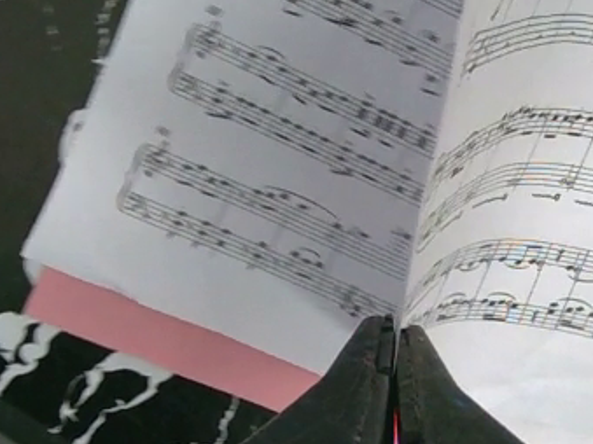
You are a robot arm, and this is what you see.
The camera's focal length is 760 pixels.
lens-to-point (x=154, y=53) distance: 10 in.
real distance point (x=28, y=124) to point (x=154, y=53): 2 in.
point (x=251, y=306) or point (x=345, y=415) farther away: Point (x=251, y=306).
